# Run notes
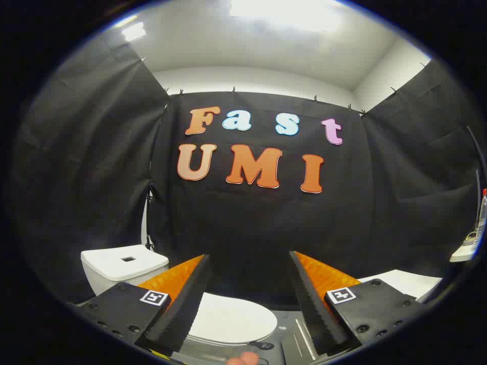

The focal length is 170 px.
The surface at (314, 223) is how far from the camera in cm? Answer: 100.9
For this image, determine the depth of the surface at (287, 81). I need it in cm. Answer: 176.9
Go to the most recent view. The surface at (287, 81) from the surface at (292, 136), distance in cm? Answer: 132.6
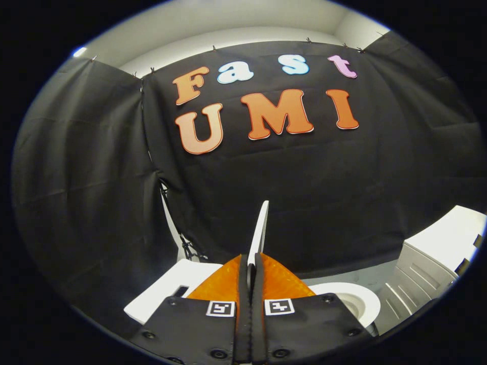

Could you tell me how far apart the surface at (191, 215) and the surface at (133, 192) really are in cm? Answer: 44.8
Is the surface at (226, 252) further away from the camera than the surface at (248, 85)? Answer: yes
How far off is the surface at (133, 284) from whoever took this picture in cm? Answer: 65.0
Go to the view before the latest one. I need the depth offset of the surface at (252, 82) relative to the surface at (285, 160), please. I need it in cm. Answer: 62.3
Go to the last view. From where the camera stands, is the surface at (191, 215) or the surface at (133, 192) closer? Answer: surface at (133, 192)
